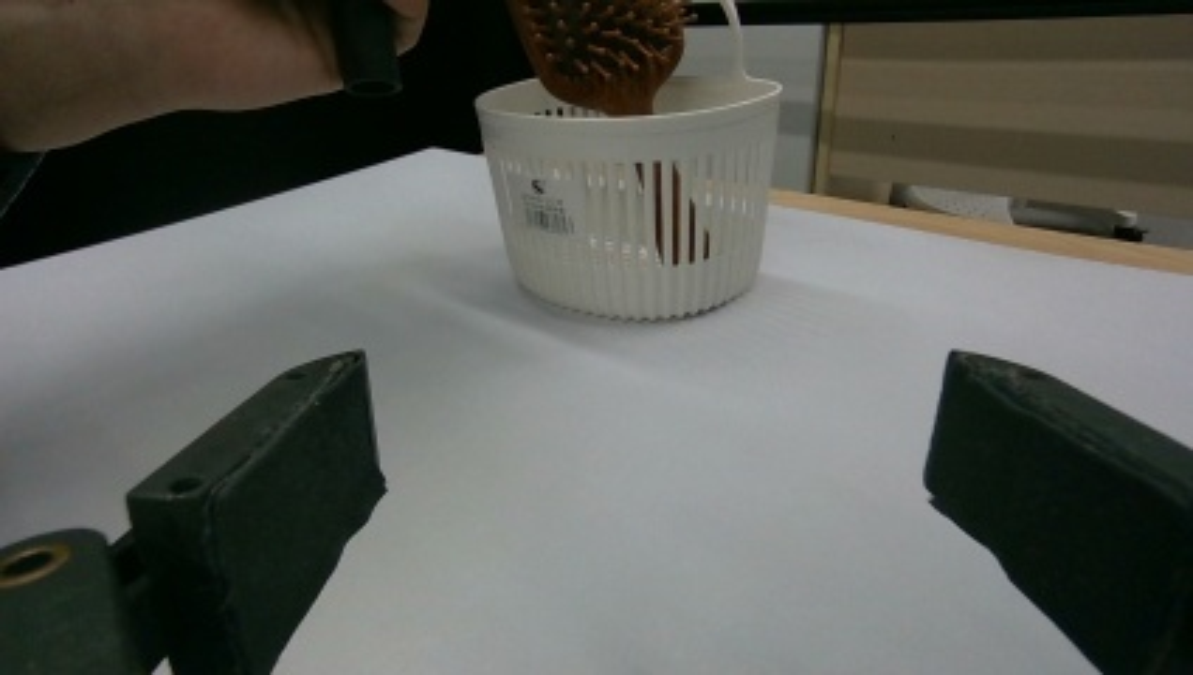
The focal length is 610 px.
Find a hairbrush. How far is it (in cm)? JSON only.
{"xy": [597, 49], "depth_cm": 29.4}
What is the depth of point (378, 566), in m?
0.189
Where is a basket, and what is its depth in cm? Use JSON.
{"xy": [634, 212], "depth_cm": 27.7}
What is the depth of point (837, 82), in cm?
135.5
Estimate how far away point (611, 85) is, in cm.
30.7
